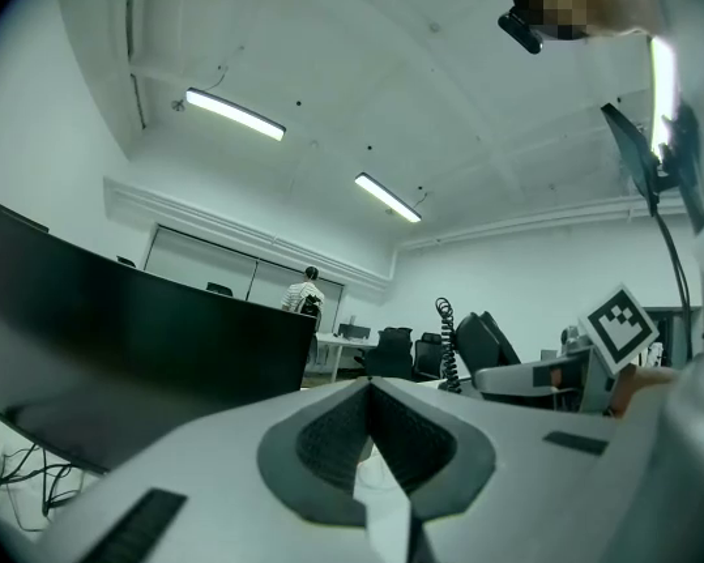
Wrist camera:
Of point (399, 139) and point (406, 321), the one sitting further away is point (406, 321).
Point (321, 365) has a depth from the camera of three hundred eighty-four centimetres.
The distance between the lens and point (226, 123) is two hundred twenty-four centimetres.
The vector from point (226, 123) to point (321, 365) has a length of four hundred fifty-seven centimetres.
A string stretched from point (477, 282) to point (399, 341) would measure two hundred fourteen centimetres.
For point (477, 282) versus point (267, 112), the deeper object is point (477, 282).
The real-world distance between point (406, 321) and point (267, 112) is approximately four hundred nineteen centimetres.
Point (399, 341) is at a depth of one hundred fifty-eight centimetres.
